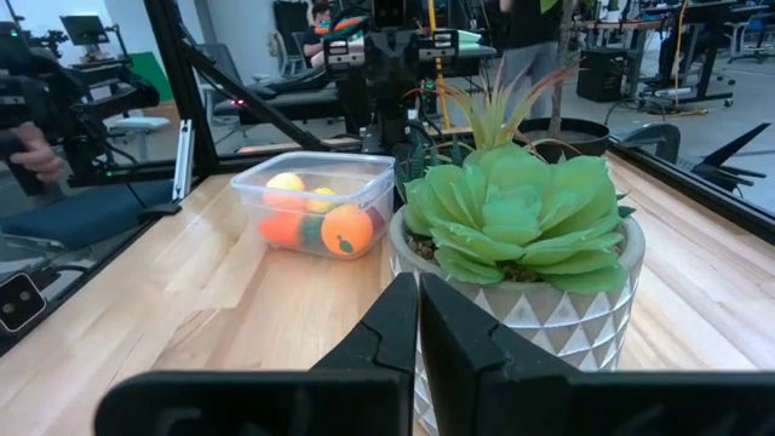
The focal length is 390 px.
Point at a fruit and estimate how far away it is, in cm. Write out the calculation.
Position in the image: (348, 228)
Edges: (322, 236), (372, 224)
Size in the image = sqrt((372 - 322)^2 + (236 - 224)^2) = 51 px
Actual size: about 5.5 cm
Depth = focal length * actual size / size in the image = 390 * 5.5 / 51 = 42.1 cm
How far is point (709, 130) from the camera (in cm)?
283.3
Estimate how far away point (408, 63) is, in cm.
51.9
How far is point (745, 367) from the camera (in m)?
0.269
